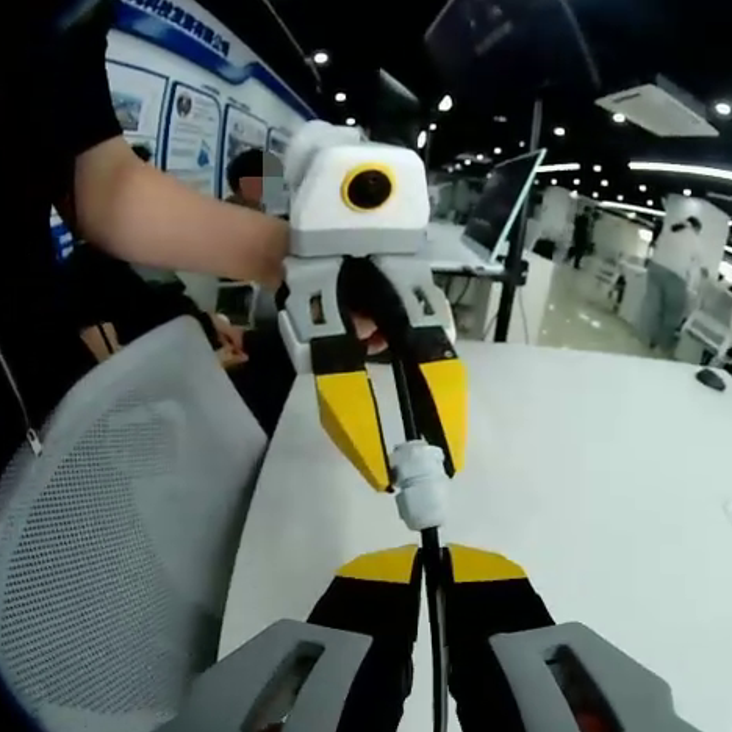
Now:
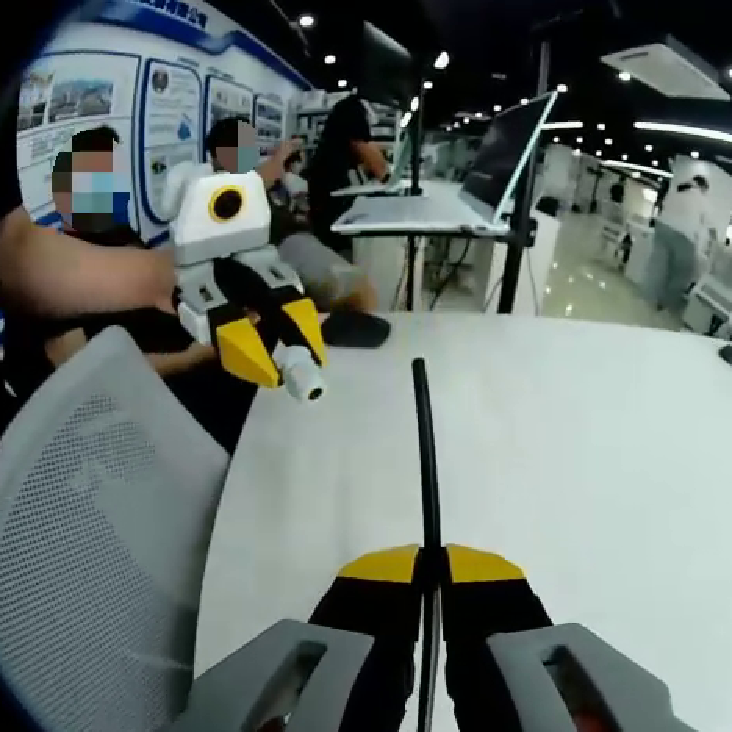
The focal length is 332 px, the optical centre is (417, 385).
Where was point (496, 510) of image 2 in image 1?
[492, 484]
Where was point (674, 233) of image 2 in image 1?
[666, 272]
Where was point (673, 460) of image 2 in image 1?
[645, 457]
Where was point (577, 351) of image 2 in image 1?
[562, 373]
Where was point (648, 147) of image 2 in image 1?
[642, 187]
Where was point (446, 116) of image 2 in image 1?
[448, 158]
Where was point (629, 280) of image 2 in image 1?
[623, 320]
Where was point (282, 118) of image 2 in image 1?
hidden
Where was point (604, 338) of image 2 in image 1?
[587, 363]
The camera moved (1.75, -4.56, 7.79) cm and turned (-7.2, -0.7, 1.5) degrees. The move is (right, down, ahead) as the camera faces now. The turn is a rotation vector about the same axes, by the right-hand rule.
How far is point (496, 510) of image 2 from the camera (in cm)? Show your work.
Same point in image 1: (492, 484)
Lens distortion: too large to triangulate
Estimated depth ≈ 25.8 cm
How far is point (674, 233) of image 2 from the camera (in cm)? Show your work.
Same point in image 1: (666, 272)
Lens distortion: too large to triangulate
Estimated depth ≈ 231.6 cm
